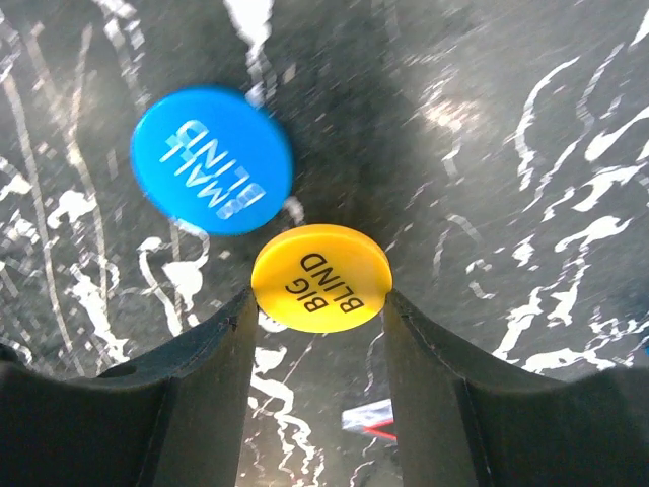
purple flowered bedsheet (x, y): Not in frame.
the surface at (592, 96) depth value: 11 centimeters.
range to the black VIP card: Not in this picture.
the yellow button distance from lens: 13 centimeters.
